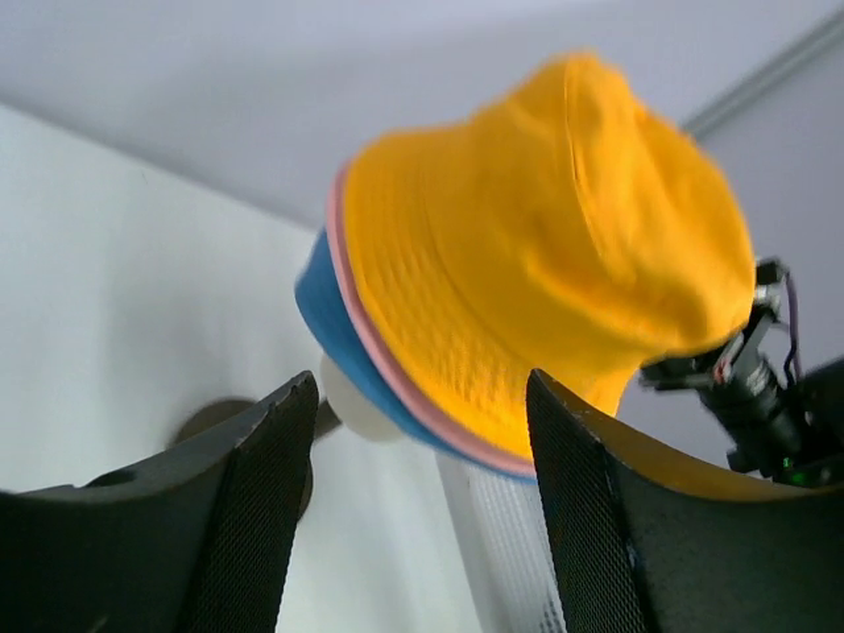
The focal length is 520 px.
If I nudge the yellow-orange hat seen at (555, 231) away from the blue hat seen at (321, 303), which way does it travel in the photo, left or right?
right
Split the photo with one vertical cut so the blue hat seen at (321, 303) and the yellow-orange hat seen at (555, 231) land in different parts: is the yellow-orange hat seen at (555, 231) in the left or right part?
right
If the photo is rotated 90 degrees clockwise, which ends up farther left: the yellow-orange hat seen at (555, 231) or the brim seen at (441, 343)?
the brim
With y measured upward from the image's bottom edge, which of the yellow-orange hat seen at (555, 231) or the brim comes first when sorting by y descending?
the yellow-orange hat
